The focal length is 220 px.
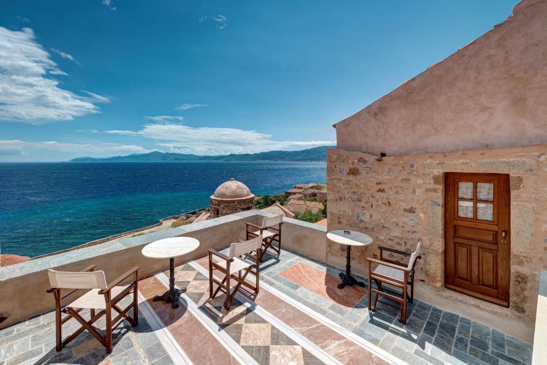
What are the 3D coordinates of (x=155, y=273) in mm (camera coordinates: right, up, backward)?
(-2485, -1916, -4668)

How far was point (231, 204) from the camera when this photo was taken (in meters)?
13.8

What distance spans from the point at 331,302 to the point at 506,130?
3.73 metres

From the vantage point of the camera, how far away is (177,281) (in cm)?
442

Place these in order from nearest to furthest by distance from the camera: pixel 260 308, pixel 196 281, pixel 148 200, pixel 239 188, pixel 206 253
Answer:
1. pixel 260 308
2. pixel 196 281
3. pixel 206 253
4. pixel 239 188
5. pixel 148 200

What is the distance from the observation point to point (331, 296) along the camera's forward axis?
13.2 feet

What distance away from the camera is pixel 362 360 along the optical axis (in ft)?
8.67

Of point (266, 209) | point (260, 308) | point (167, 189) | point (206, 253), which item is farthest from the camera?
point (167, 189)

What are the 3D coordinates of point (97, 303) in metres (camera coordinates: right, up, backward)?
(-2.15, -1.48, -2.71)

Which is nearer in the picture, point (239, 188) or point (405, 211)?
point (405, 211)

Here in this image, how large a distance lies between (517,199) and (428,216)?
1114 millimetres

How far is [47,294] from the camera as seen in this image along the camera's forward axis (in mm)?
3453

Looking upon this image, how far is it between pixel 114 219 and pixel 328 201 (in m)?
40.5

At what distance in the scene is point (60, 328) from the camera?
2674 mm

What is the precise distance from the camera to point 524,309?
10.1ft

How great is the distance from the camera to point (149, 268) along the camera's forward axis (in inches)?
181

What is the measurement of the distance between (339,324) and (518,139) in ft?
12.0

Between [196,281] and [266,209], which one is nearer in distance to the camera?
[196,281]

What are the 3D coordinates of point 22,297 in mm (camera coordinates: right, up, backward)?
(-3641, -1675, -3213)

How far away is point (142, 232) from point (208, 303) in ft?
83.4

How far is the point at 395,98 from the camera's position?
4.23 metres

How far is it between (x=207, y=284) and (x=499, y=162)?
5.20 metres
